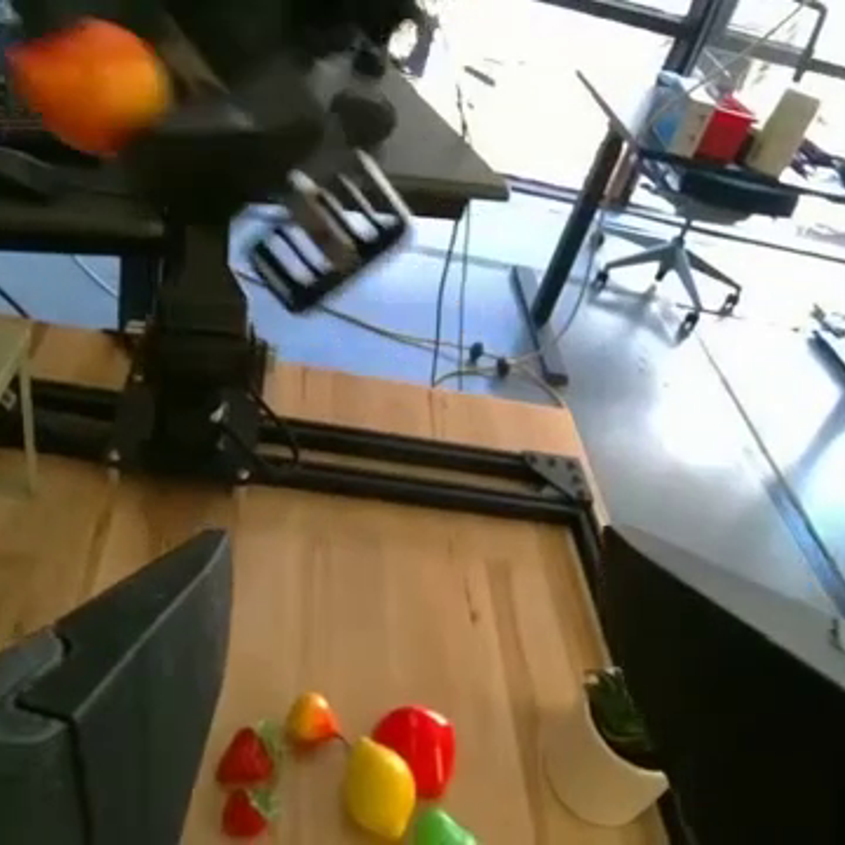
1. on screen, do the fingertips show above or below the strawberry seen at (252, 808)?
Above.
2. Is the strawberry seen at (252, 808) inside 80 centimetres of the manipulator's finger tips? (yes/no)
Yes.
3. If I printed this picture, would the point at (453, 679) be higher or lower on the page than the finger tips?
Lower.
